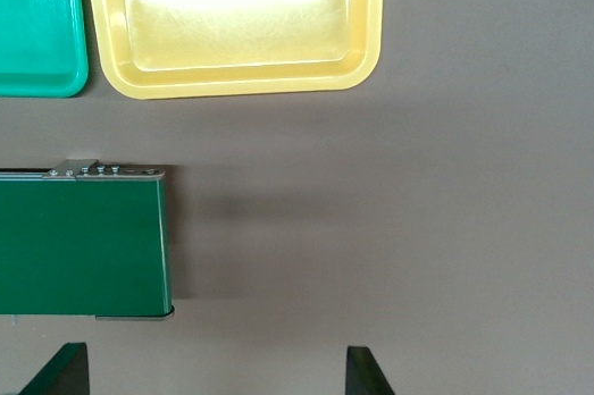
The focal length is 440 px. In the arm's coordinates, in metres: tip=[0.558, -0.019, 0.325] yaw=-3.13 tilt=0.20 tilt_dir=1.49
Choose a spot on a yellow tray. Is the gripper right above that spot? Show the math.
Yellow tray: at (210, 8)
Spot straight below the gripper: (242, 159)
Offset right in the image ≈ -0.028 m
Offset up in the image ≈ 0.151 m
Image right, in the arm's axes = (cos(yaw), sin(yaw)) = (cos(-3.13), sin(-3.13)) = (-1.000, -0.012)
Image up, in the arm's axes = (-sin(yaw), cos(yaw)) = (0.012, -1.000)
Move = offset right × image right + offset up × image up = -0.028 × (-1.000, -0.012) + 0.151 × (0.012, -1.000) = (0.030, -0.151) m
New position = tip + move = (0.558, -0.019) + (0.030, -0.151) = (0.588, -0.170) m
Length of the move = √(0.030² + (-0.151)²) = 0.154 m
Lined up (within 0.02 m)? 0.154 ≥ 0.02, so no
